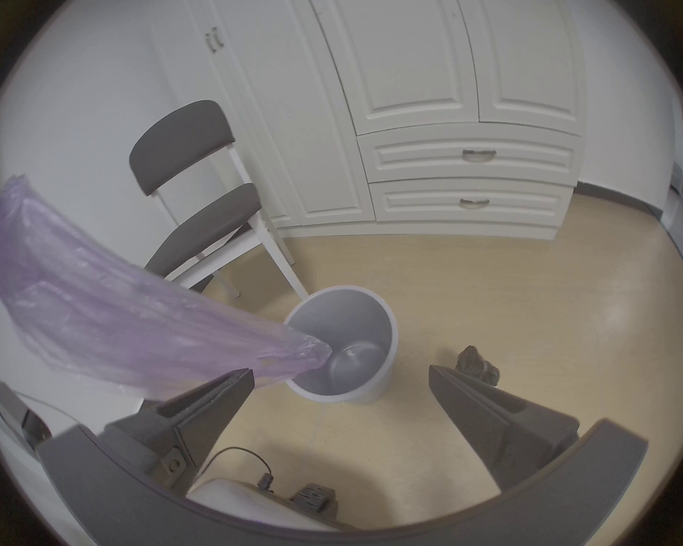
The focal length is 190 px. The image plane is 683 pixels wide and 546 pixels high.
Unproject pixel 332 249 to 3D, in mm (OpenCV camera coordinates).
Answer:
(-45, -112, 914)

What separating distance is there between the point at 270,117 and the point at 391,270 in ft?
2.507

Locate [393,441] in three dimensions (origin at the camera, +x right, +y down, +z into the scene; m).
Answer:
(0.122, 0.389, 0.343)

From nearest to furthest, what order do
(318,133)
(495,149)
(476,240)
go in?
(495,149) → (318,133) → (476,240)

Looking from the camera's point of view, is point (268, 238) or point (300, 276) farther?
point (300, 276)

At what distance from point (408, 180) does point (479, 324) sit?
21.05 inches

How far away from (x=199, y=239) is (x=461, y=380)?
0.456 meters

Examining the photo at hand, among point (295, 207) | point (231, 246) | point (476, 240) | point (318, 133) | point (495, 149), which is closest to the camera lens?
point (231, 246)

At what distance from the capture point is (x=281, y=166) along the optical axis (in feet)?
2.460

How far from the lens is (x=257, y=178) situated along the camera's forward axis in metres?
0.834

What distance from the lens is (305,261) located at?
0.909 meters

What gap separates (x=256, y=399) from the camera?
0.499 meters

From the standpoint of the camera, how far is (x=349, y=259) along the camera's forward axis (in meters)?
0.825

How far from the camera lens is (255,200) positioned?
377mm

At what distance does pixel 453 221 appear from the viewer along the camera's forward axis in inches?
27.40

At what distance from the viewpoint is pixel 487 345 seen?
421 mm

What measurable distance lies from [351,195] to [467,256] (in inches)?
20.50

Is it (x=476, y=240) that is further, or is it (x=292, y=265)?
(x=292, y=265)

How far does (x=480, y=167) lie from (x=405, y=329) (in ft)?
1.902

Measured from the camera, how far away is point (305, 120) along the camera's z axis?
0.573 m

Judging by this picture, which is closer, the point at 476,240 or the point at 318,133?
the point at 318,133

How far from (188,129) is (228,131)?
0.145 m

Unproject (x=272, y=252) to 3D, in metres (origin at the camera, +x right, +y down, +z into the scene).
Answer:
(-0.167, -0.051, 0.445)
